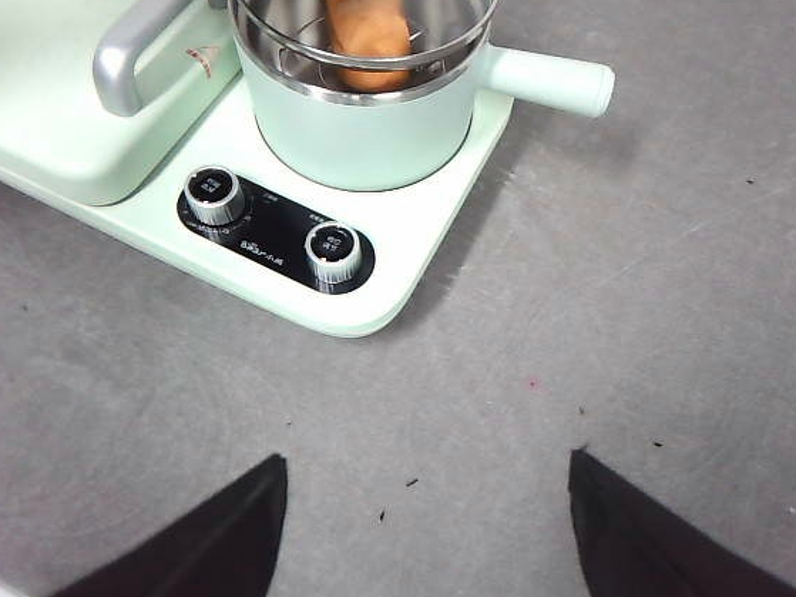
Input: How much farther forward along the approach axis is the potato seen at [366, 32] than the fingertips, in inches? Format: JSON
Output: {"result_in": 12.2}
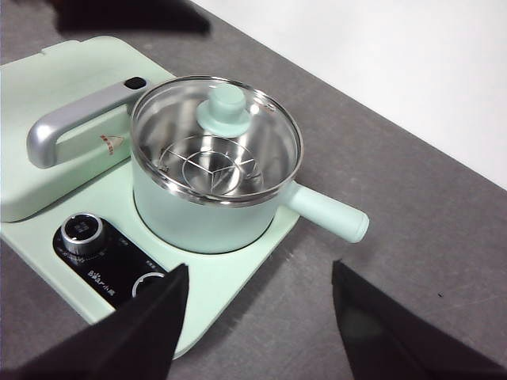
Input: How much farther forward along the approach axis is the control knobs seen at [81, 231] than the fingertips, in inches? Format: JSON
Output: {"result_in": 6.6}
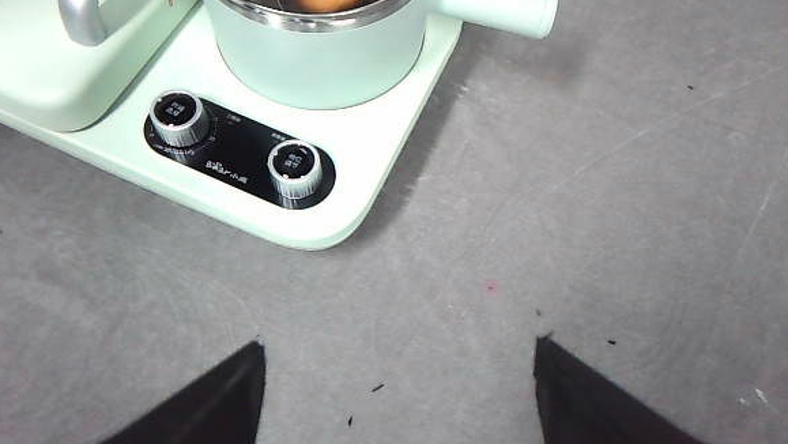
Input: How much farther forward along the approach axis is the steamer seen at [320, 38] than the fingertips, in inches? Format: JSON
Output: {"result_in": 10.7}
